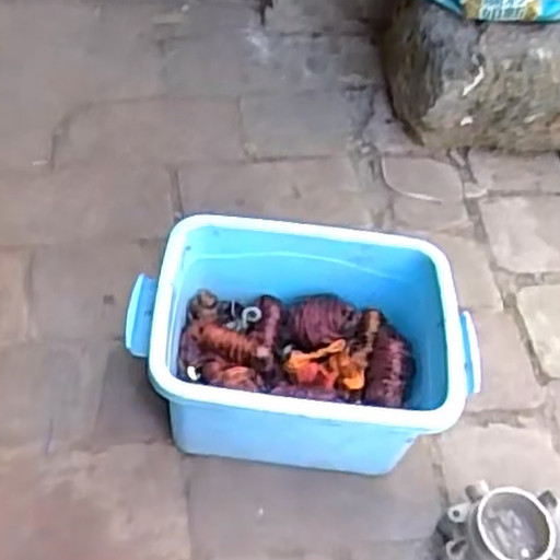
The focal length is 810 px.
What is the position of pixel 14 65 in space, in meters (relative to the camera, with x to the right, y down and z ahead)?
(-0.361, -0.292, 1.061)

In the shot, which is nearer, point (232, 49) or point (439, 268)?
point (439, 268)

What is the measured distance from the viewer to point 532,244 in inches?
38.57

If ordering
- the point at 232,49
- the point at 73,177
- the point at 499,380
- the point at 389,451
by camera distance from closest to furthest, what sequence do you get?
the point at 389,451, the point at 499,380, the point at 73,177, the point at 232,49

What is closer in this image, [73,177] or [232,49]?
[73,177]

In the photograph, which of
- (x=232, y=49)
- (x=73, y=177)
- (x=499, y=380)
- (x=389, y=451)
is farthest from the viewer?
(x=232, y=49)

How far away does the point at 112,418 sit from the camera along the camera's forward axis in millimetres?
808

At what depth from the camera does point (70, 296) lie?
88.0cm

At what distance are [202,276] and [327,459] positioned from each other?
20.9 centimetres

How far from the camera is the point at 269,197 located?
3.164ft

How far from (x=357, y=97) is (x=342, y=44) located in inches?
3.92

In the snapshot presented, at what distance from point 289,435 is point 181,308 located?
6.96 inches

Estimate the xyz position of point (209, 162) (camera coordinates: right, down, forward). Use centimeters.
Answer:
(-8.8, -14.6, 99.5)

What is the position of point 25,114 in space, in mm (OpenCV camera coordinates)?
(-331, -215, 1020)

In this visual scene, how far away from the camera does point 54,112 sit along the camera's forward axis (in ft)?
3.352

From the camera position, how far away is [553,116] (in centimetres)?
96.5

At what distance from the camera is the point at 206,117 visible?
3.361 feet

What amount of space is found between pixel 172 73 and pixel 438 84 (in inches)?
14.49

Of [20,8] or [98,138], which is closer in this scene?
[98,138]

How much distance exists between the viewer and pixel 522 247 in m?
0.975

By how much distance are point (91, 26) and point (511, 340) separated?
69.5cm

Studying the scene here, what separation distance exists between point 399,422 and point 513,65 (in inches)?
17.41

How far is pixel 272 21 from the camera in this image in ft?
3.705
